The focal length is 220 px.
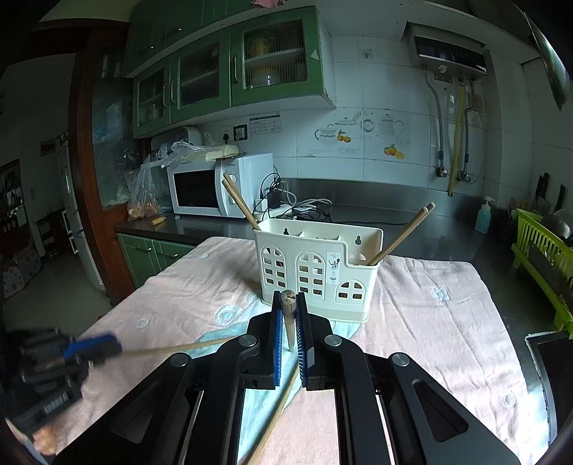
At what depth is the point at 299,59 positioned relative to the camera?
0.605 m

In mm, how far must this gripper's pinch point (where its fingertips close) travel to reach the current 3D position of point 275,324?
41

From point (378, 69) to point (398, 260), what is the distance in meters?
0.896

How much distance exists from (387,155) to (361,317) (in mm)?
854

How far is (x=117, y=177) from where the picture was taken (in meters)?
1.023

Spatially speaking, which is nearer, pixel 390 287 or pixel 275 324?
pixel 275 324

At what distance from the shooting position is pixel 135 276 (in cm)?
109.4

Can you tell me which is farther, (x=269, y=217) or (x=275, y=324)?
(x=269, y=217)

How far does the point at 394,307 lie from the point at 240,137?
3.642 ft

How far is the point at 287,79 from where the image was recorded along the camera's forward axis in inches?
28.18

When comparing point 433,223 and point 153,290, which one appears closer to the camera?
point 153,290

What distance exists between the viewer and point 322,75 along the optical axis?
1.903ft

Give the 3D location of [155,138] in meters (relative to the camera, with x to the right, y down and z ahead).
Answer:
(-0.810, -0.655, 1.087)

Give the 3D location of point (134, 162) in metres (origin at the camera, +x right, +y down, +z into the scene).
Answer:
(-0.997, -0.533, 1.135)

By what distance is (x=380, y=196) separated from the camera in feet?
3.179

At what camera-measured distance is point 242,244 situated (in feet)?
2.083

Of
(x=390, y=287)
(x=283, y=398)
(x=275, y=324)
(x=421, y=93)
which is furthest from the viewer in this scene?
(x=421, y=93)

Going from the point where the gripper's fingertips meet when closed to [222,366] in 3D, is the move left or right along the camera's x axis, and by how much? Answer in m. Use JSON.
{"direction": "left", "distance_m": 0.021}

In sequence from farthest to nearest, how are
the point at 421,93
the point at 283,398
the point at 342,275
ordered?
the point at 421,93 → the point at 342,275 → the point at 283,398

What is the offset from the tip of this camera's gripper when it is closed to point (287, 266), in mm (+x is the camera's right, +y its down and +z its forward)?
(2, -2, 207)

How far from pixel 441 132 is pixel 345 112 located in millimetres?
474

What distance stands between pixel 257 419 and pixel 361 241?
0.294m

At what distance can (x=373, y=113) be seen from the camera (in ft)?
2.732

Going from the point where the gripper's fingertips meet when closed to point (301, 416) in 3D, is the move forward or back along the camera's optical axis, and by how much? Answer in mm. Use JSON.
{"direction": "forward", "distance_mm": 68}

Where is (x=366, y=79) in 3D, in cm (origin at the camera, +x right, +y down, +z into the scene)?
(37.5, -76.3, 76.4)

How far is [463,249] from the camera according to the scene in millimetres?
561

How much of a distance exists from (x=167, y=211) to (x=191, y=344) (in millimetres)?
990
